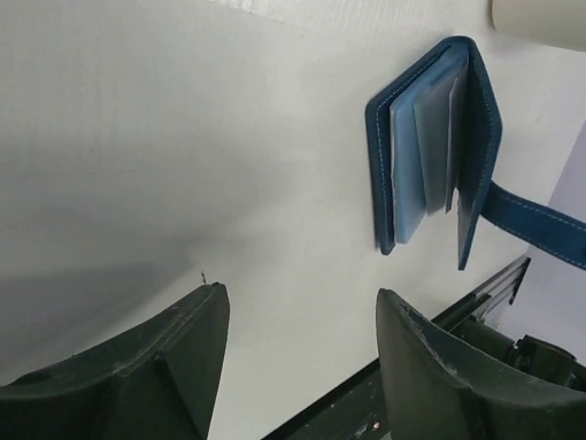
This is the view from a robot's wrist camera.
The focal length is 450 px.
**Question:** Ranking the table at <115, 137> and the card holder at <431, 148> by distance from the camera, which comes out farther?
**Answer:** The card holder

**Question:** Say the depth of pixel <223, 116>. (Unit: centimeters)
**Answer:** About 14.6 cm

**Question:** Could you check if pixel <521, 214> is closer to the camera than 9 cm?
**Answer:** No

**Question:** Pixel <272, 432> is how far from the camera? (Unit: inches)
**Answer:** About 10.6 in

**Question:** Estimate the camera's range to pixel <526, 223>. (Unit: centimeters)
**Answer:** About 22.2 cm

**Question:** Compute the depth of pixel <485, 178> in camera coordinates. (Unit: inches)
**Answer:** About 8.6 in

